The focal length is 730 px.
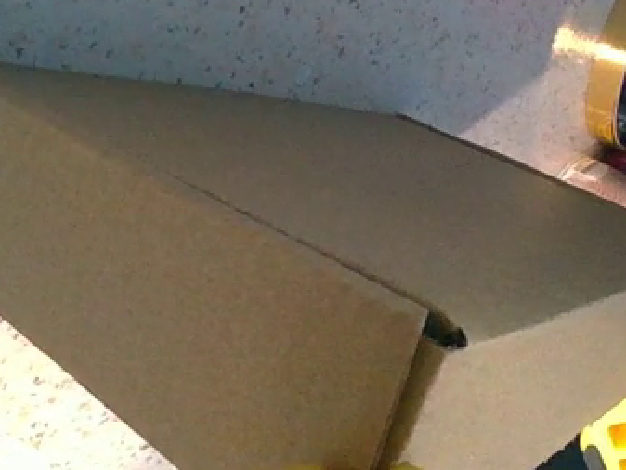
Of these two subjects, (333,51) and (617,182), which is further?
(617,182)

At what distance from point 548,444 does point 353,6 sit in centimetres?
17.1

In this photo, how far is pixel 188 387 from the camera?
114 millimetres

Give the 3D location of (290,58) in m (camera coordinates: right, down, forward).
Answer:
(-0.007, -0.060, 0.249)

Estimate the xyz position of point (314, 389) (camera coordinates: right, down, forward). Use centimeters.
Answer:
(0.0, 2.1, 9.8)

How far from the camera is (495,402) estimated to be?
10.9cm

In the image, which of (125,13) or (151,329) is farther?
(125,13)

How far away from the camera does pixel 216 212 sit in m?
0.107

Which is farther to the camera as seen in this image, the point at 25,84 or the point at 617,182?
the point at 617,182

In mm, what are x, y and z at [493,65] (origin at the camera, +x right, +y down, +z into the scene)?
(89, -84, 356)

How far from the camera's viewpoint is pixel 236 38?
0.228 metres

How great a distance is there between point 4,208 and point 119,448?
0.528 feet

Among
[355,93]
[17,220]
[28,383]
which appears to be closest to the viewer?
[17,220]

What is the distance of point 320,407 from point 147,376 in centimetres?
3.7

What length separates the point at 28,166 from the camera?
133 millimetres

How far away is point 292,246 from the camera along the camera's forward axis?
10.1cm

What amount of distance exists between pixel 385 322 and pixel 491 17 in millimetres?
279

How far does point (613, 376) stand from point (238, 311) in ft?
0.365

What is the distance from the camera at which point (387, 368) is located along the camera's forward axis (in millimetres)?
90

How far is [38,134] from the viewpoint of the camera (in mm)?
131

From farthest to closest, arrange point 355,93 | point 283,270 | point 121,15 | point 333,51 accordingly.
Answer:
1. point 355,93
2. point 333,51
3. point 121,15
4. point 283,270

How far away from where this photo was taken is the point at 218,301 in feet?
0.354
